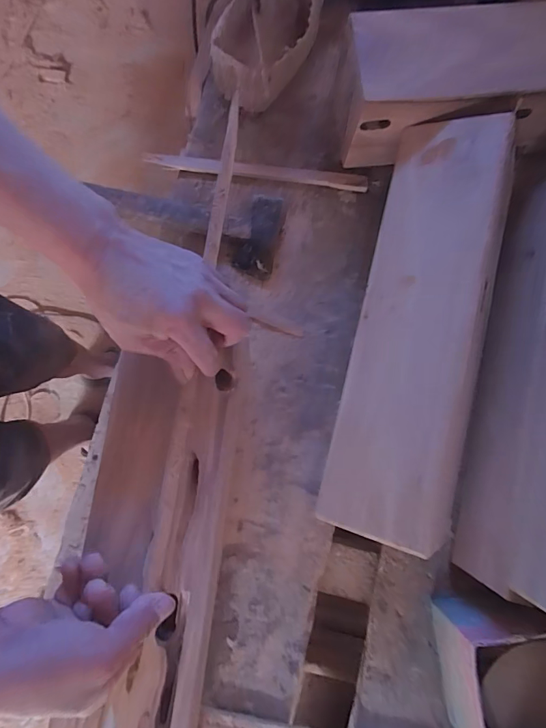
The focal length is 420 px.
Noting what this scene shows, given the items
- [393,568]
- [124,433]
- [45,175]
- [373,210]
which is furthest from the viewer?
[373,210]

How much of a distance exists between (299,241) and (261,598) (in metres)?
0.44

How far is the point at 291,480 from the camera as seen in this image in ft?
1.66

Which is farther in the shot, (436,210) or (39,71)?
(39,71)

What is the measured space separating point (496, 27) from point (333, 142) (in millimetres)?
210

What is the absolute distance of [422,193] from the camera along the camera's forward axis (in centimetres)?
46.8

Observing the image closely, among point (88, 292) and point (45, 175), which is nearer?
point (45, 175)

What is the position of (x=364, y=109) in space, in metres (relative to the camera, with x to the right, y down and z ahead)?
(0.102, -0.283, 0.466)

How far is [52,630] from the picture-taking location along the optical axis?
0.29 m

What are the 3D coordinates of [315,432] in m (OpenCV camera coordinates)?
(0.051, 0.083, 0.514)

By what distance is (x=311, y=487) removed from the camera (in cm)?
50.3

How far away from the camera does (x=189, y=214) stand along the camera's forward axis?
0.53 m

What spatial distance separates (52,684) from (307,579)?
0.29m

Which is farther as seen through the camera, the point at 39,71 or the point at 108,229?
the point at 39,71

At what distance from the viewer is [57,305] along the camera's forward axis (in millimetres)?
1228

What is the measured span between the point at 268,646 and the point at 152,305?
0.41 m

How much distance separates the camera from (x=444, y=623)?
439 mm

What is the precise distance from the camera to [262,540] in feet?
1.62

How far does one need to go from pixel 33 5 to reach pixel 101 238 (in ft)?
5.85

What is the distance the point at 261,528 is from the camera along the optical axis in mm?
496

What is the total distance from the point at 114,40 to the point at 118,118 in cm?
26.5

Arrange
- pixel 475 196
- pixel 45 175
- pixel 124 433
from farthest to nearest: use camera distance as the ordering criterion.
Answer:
pixel 475 196, pixel 124 433, pixel 45 175

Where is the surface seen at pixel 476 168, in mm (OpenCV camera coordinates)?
(219, -209, 451)
